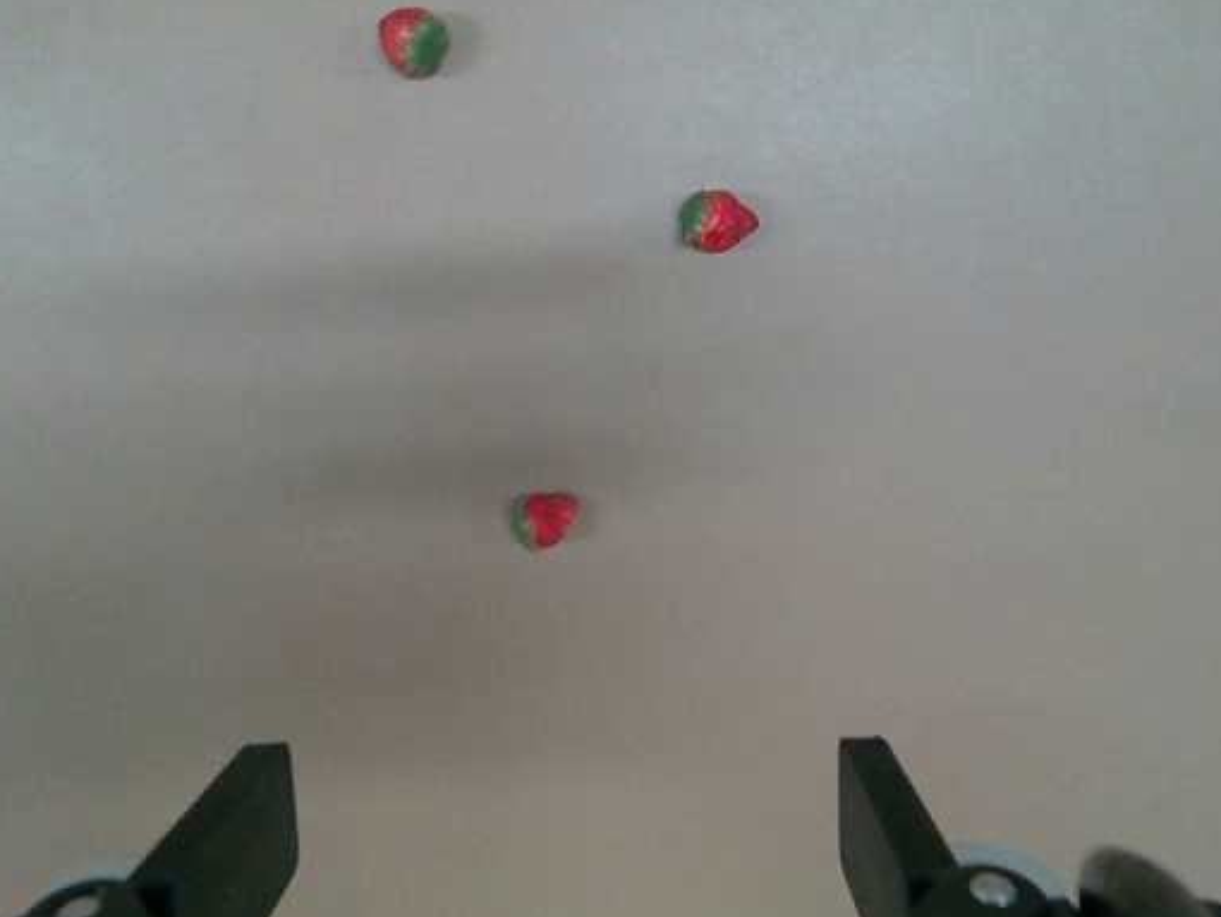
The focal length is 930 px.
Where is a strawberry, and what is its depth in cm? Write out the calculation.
Location: (415, 39)
Edges: (391, 63), (437, 17)
Size in the image = √((437 − 391)² + (63 − 17)²) = 65 px
True size ≈ 3.1 cm
Depth = focal length × true size / size in the image = 930 × 3.1 / 65 = 44.4 cm
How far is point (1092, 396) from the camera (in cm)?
50.5
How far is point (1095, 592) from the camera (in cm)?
53.5
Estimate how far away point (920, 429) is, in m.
0.52
